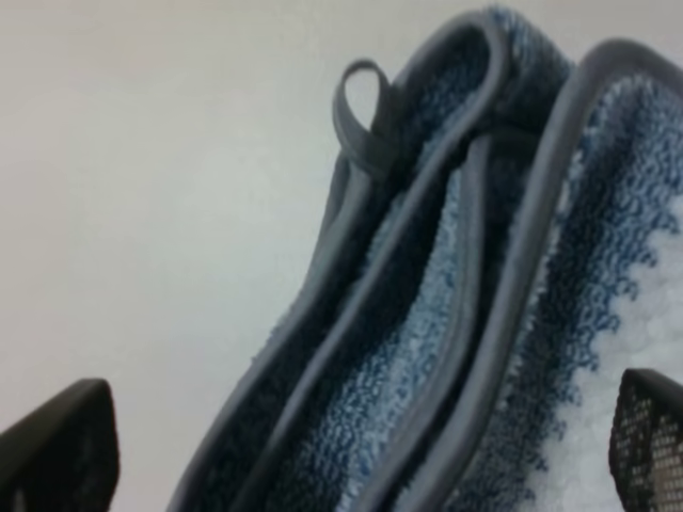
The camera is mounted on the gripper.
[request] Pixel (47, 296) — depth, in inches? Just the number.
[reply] 10.2
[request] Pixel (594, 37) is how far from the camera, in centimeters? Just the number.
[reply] 21.4
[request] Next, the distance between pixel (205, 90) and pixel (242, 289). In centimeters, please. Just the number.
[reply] 7.8
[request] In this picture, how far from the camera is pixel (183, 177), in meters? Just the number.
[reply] 0.249
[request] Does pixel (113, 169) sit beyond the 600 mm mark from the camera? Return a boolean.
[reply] False
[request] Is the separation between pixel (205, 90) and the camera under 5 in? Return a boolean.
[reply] False
